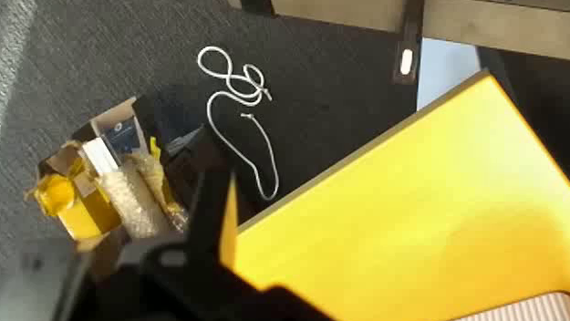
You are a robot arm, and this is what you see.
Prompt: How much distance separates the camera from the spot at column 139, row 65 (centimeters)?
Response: roughly 145 centimeters

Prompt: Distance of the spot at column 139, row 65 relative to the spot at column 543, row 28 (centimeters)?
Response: roughly 108 centimeters

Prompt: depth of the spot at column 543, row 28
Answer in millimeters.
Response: roughly 503 millimeters

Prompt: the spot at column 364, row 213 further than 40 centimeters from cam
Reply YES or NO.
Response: YES

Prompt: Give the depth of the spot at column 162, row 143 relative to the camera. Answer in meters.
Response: roughly 1.49 meters

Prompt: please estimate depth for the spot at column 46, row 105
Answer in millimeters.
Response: roughly 1545 millimeters

